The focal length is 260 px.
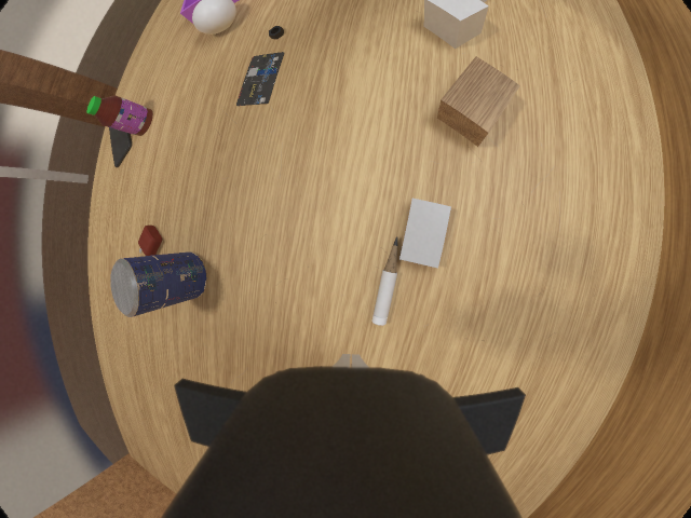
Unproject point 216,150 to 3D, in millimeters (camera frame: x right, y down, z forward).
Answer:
(-175, -147, 309)

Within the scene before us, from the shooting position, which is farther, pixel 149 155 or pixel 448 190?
pixel 149 155

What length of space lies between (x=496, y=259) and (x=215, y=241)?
33.6 centimetres

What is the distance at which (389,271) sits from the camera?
10.08 inches

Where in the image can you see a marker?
(385, 288)

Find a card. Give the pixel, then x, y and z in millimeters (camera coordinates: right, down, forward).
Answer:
(260, 79), at (-114, -241, 285)

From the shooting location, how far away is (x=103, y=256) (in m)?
0.404

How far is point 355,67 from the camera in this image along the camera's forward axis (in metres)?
0.258

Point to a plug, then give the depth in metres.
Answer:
(149,241), 0.322 metres

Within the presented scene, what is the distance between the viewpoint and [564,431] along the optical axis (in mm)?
227

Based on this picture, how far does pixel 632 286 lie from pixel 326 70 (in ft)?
1.577

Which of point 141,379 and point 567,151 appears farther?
point 141,379

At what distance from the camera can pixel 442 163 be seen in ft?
0.813

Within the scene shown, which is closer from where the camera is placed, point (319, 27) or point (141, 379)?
point (319, 27)

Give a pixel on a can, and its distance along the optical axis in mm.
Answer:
(157, 282), 238 mm

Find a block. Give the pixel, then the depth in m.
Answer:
[425,232], 0.238 m

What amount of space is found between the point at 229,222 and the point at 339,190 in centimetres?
14.8

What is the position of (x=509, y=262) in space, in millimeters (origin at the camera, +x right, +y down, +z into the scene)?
(171, 4, 240)

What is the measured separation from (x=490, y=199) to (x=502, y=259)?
2.51 inches

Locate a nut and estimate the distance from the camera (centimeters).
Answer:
(275, 32), 26.5 centimeters

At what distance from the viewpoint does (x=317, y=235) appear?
28.5 centimetres

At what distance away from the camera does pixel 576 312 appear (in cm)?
22.1

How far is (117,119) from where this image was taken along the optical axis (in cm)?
27.4
